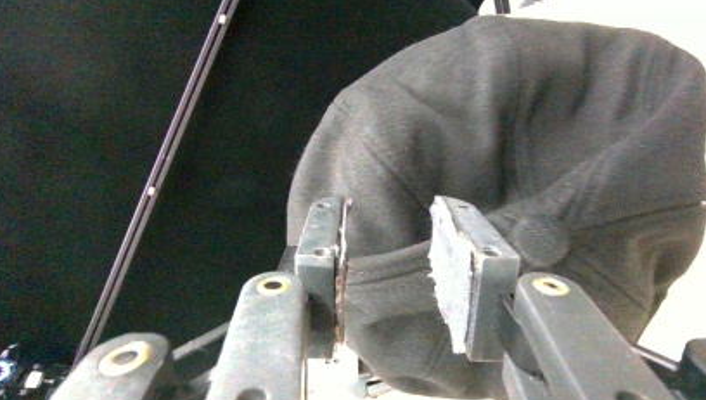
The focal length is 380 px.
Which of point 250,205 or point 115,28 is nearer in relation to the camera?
point 115,28

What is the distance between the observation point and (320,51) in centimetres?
116.3

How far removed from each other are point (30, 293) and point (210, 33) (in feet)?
2.92

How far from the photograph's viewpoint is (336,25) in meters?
1.16

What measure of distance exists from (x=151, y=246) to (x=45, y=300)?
1.041 ft

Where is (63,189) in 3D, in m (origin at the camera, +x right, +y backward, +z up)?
(-0.790, -1.020, 0.028)

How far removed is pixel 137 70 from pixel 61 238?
517 mm

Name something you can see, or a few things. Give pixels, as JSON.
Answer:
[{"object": "cap", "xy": [544, 158]}]

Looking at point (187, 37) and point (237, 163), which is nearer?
point (187, 37)

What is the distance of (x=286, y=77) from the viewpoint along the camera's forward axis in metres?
1.15

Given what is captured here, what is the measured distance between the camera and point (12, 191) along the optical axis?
984mm

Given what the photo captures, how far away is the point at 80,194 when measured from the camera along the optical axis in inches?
40.80

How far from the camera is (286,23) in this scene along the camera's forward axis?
3.632 feet

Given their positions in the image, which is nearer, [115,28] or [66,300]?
[115,28]

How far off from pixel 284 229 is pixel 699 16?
1108 mm

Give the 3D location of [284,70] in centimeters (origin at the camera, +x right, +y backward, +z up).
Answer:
(-20.7, -114.0, 39.3)

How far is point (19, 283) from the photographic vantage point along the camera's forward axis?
3.427ft

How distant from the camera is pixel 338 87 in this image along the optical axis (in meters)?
1.21
